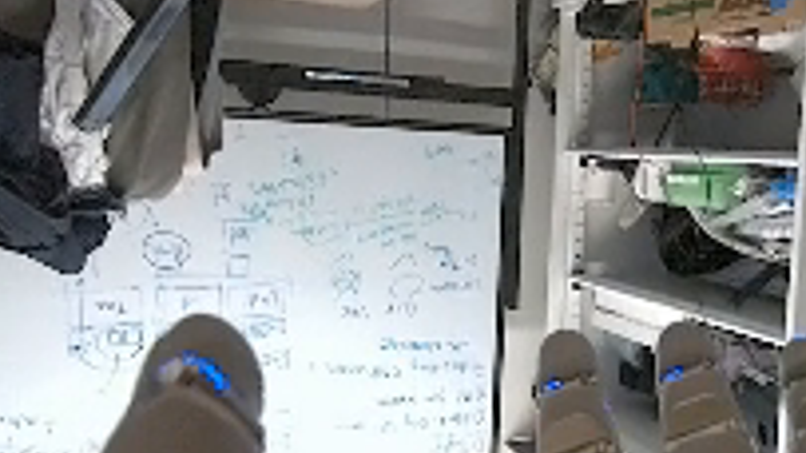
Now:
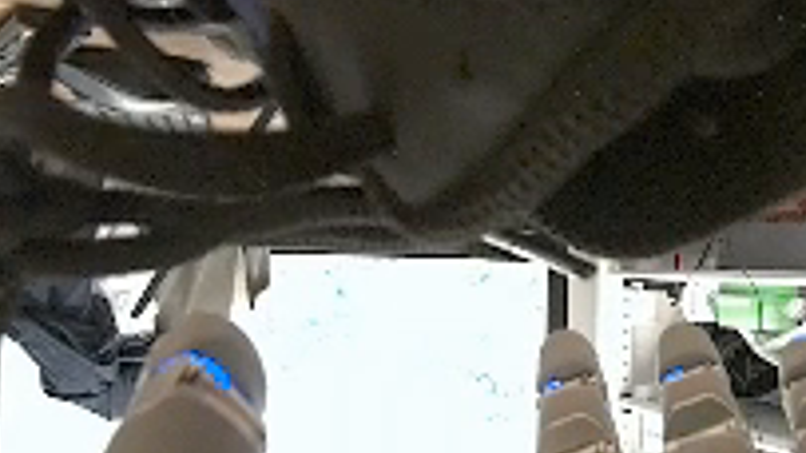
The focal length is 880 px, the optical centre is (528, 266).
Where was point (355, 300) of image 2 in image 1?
[310, 165]
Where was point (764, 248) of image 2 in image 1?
[716, 129]
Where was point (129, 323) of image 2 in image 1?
[80, 178]
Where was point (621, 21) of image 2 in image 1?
out of view
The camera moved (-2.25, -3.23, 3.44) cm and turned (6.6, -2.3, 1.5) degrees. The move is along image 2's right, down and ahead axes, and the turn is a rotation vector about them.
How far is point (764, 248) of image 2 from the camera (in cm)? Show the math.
Match in image 1: (716, 129)
Lens distortion: small, but non-square pixels can throw off triangulation
Depth by eye ~ 210.0 cm
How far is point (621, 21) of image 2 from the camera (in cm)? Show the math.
Match in image 1: out of view, so can't triangulate
Depth by eye ~ 6.7 cm
